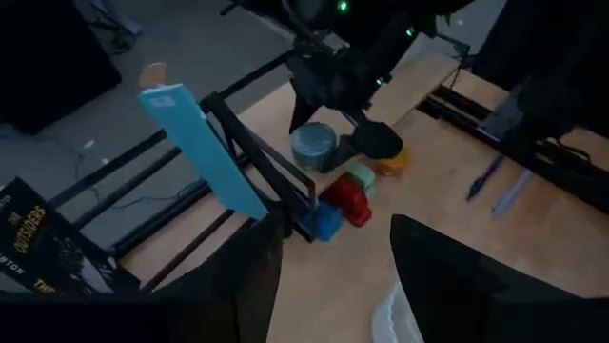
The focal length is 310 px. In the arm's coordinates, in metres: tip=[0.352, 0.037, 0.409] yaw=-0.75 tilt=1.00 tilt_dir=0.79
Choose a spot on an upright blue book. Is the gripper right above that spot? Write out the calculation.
Upright blue book: pixel (199, 143)
Spot straight below the gripper: below the picture
Offset right in the picture ≈ -0.139 m
Offset up in the picture ≈ 0.220 m
Picture right, in the arm's axes = (cos(yaw), sin(yaw)) = (cos(-0.75), sin(-0.75)) = (0.732, -0.682)
Picture up, in the arm's axes = (-sin(yaw), cos(yaw)) = (0.682, 0.732)
Move = offset right × picture right + offset up × picture up = -0.139 × (0.732, -0.682) + 0.220 × (0.682, 0.732) = (0.048, 0.256) m
Target = tip + move = (0.352, 0.037) + (0.048, 0.256) = (0.400, 0.293) m
Distance to move = √(0.048² + 0.256²) = 0.260 m
Lined up (within 0.02 m)? 0.260 ≥ 0.02, so no
